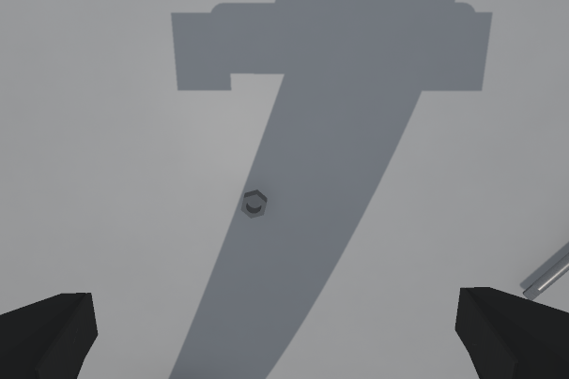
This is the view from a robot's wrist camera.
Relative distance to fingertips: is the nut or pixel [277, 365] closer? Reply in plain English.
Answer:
The nut is closer.
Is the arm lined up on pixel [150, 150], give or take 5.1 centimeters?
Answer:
No.
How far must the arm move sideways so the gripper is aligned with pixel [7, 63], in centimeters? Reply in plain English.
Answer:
From here, 17.0 centimeters left.
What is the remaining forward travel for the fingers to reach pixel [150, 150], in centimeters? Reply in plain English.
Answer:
16.9 centimeters more.
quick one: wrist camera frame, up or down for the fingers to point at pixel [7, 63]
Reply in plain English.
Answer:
Up, as the camera sees it.
